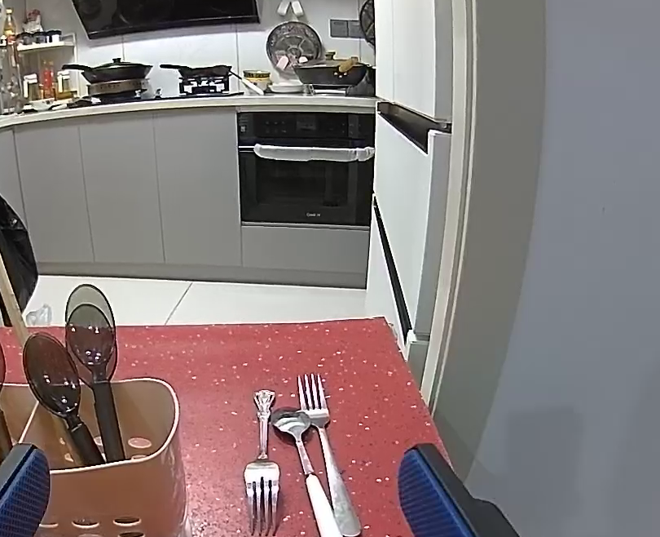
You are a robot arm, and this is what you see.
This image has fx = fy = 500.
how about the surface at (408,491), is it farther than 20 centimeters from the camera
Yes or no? No.
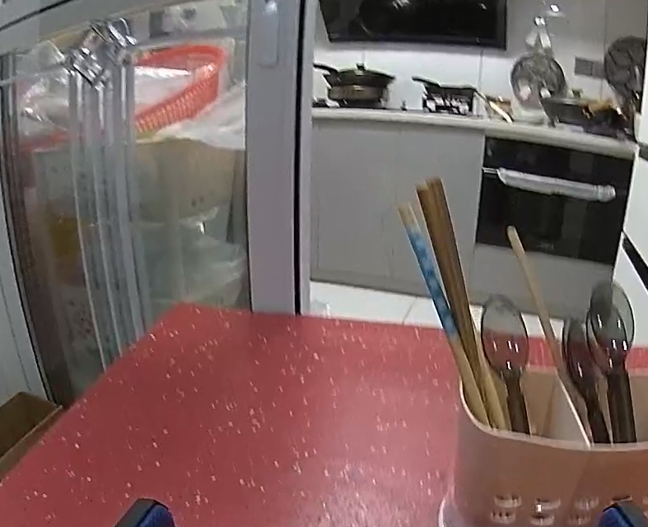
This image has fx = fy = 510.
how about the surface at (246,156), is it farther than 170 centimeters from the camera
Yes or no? No.
